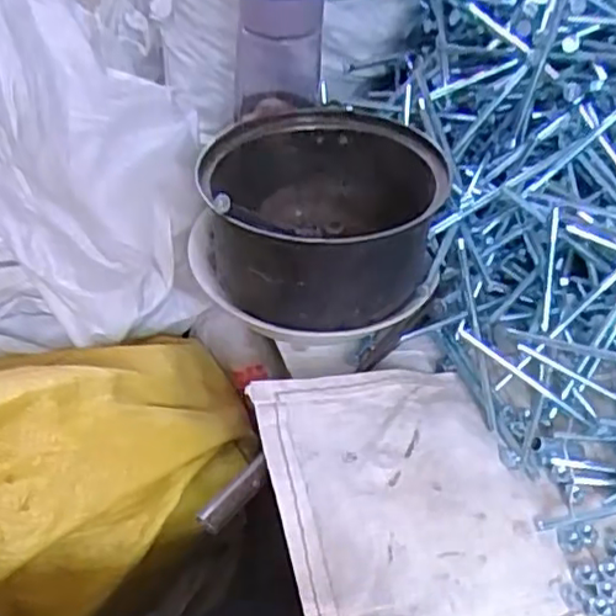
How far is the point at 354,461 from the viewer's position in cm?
47.4

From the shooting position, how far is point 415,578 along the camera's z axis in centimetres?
42.5

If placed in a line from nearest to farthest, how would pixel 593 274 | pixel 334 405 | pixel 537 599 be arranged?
pixel 537 599 → pixel 334 405 → pixel 593 274

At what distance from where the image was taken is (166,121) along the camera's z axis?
0.581m

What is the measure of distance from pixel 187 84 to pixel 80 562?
416 millimetres

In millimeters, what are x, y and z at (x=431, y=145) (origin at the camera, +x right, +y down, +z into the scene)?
(84, -110, 523)

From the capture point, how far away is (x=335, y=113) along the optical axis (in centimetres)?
55.2

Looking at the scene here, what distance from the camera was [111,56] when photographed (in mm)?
575

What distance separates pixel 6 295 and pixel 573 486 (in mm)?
436

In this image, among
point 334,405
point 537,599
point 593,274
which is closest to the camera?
point 537,599

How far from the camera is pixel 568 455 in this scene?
0.510 m

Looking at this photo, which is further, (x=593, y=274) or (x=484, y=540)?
(x=593, y=274)

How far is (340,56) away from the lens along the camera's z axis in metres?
0.617

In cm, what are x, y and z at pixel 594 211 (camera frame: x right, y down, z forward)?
(20.2, -6.7, 54.1)

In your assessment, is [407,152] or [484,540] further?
[407,152]

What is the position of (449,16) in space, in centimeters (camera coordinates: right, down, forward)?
(10.7, -22.1, 59.1)

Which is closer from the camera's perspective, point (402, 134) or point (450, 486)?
point (450, 486)

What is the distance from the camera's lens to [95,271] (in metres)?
0.564

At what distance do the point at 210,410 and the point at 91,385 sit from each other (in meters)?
0.112

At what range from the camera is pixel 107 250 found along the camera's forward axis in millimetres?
580

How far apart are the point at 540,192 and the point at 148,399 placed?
1.065 ft

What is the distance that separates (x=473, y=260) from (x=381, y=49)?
203mm

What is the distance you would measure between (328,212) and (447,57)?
15.2cm
